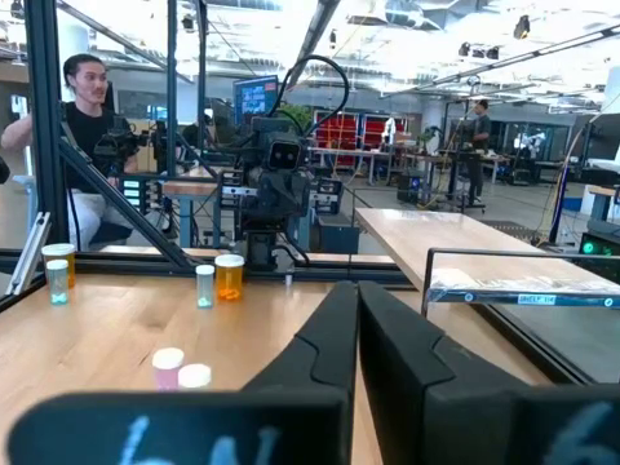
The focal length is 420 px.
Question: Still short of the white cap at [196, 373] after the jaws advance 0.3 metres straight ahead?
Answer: no

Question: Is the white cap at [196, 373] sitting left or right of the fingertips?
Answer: left

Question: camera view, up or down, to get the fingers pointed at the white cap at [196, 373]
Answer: down

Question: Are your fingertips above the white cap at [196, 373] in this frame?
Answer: yes

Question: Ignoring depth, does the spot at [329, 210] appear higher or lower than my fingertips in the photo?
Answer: higher

